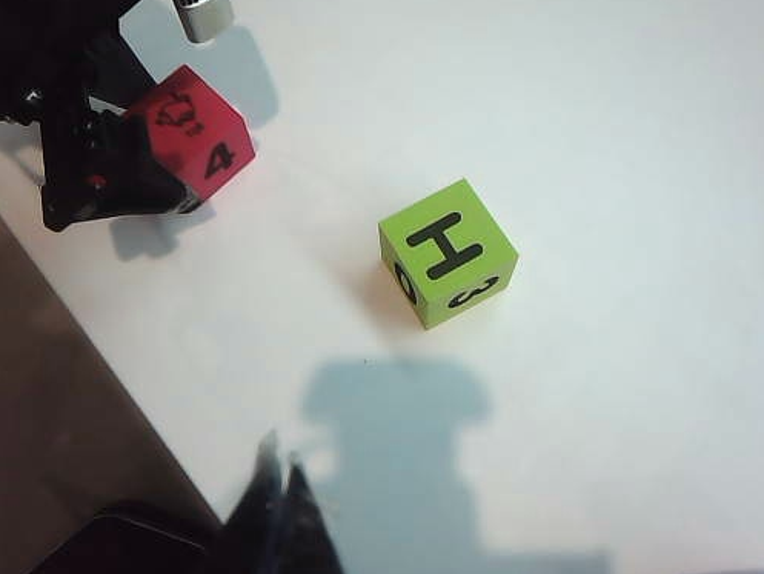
Left/right offset of the drawing at <176, 110> with respect to the end effector?
Options: 93 millimeters left | 93 millimeters right
Answer:
93 millimeters left
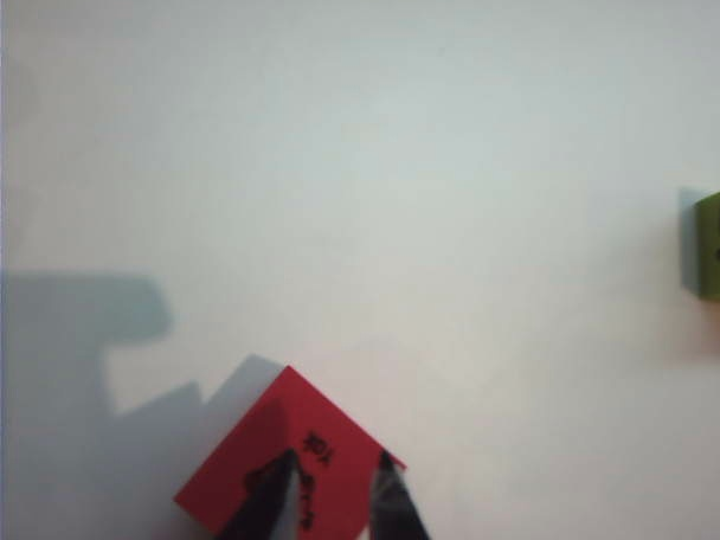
Left/right offset of the red block at <282, 415> with respect to the end effector?
Options: 24 millimeters left | 24 millimeters right
Answer:
24 millimeters left
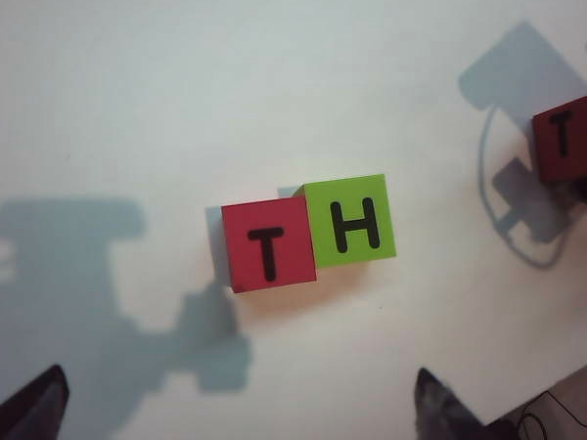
Left/right offset of the lime-green block at <349, 221> with respect to the end effector?
Options: 48 millimeters right | 48 millimeters left
Answer:
48 millimeters right
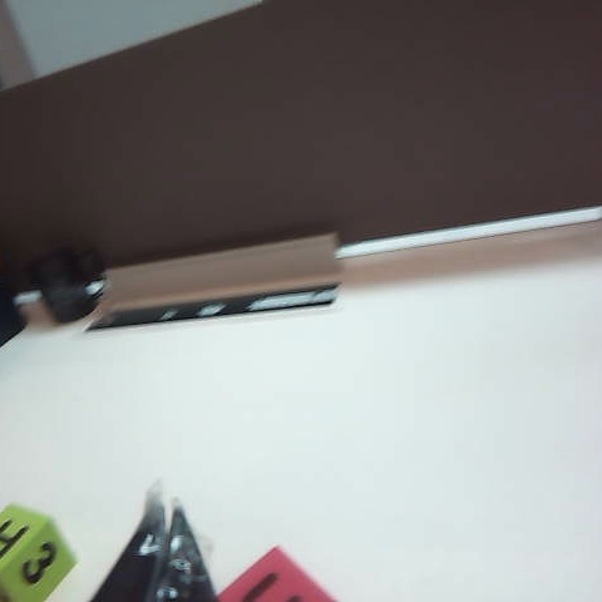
Left/right offset of the red block at <279, 578> with respect to the end effector?
Options: 39 millimeters left | 39 millimeters right
Answer:
39 millimeters right
